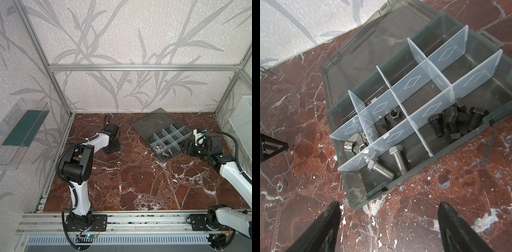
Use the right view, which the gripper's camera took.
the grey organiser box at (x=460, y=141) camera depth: 182 millimetres
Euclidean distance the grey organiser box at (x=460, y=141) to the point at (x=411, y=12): 322 millimetres
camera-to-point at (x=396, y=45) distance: 344 millimetres
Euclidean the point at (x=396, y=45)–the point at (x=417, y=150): 244 millimetres
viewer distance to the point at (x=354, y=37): 418 millimetres
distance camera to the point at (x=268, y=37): 550 millimetres
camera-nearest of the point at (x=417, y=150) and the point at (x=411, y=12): the point at (x=417, y=150)
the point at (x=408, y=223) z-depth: 224 millimetres
